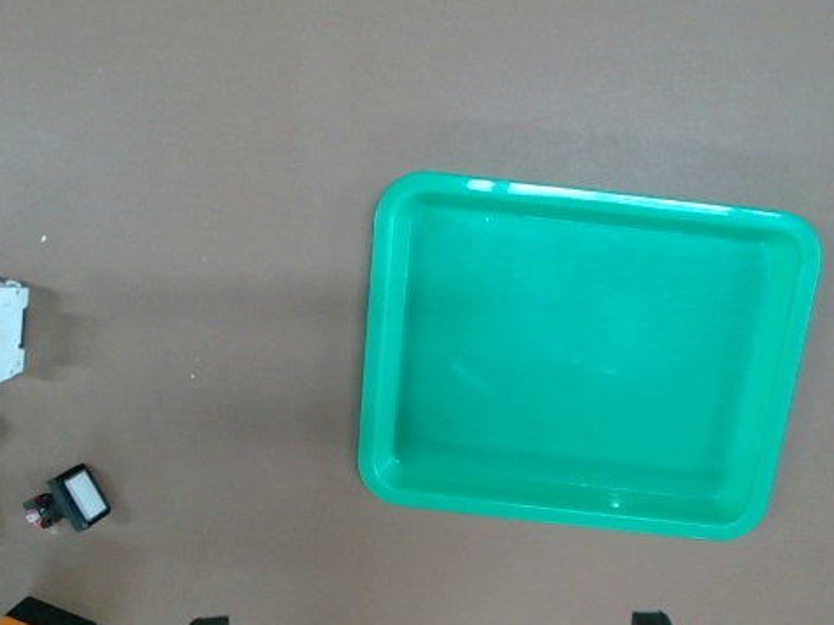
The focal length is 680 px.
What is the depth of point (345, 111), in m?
0.51
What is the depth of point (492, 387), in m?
0.56
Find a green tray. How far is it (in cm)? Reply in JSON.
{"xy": [583, 353], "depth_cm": 54.8}
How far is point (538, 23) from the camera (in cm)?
49.2
